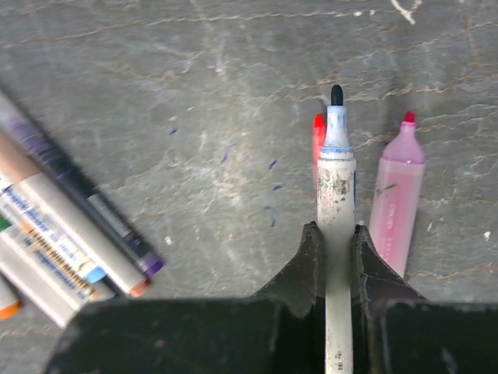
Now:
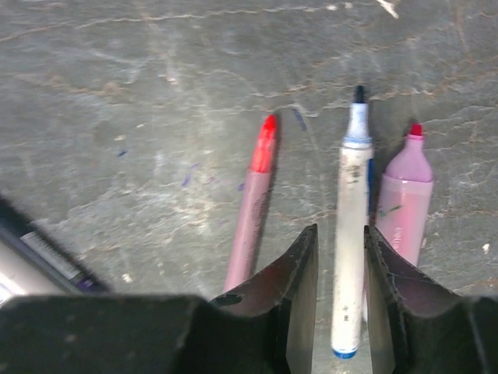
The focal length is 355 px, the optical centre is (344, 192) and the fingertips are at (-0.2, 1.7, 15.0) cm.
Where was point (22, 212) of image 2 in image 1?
[89, 178]
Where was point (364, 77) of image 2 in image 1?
[382, 74]
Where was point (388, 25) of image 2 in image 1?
[406, 30]
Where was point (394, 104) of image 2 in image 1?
[408, 99]
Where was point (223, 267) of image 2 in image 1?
[250, 236]
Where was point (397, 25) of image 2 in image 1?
[413, 30]
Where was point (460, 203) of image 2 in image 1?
[465, 192]
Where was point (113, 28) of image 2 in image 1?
[175, 26]
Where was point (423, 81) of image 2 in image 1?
[434, 80]
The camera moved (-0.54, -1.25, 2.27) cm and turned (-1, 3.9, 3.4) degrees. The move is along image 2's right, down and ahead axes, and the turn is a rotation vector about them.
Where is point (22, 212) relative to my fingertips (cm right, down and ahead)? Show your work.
Same point in image 1: (89, 178)
Lens distortion: small
With the camera's turn undone = (89, 178) rotated by (1, -3.9, -3.4) degrees = (50, 188)
Disparity in x = 50 - 22 = 28 px
Pixels from centre = 50 - 344 = -294 px
Depth = (focal length × move right - pixels from centre × move ahead) / disparity = (355 × (-0.54) - (-294) × 2.27) / 28 = (-191.7 - (-667.38)) / 28 = 475.68 / 28 = 17.0 cm
Right of the camera ≈ -15.6 cm
Down from the camera ≈ 1.0 cm
From the fingertips = (right, down, depth) - fingertips = (-15.6, 1.0, 17.0) - (-0.2, 1.7, 15.0) = (-15.4, -0.7, 2.0) cm
Between the fingers? no
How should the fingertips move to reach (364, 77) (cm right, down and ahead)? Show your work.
Same point in image 1: (382, 74)
Lens distortion: small
With the camera's turn undone = (382, 74) rotated by (1, -3.9, -3.4) degrees = (351, 66)
Disparity in x = 351 - 364 = -13 px
Pixels from centre = 351 - 344 = 7 px
Depth = (focal length × move right - pixels from centre × move ahead) / disparity = (355 × (-0.54) - 7 × 2.27) / (-13) = (-191.7 - 15.89) / (-13) = -207.59 / (-13) = 16.0 cm
Right of the camera = (x - centre x) × depth / focal length = (364 - 344) × 16.0 / 355 = 0.9 cm
Down from the camera = (y - centre y) × depth / focal length = (77 - 192) × 16.0 / 355 = -5.2 cm
From the fingertips = (right, down, depth) - fingertips = (0.9, -5.2, 16.0) - (-0.2, 1.7, 15.0) = (1.1, -6.9, 1.0) cm
Between the fingers? no
